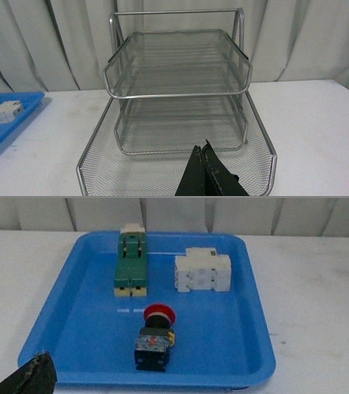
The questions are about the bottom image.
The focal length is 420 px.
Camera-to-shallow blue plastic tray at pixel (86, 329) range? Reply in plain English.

20.5 inches from the camera.

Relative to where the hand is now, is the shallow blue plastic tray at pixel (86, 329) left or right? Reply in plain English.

Easy: left.

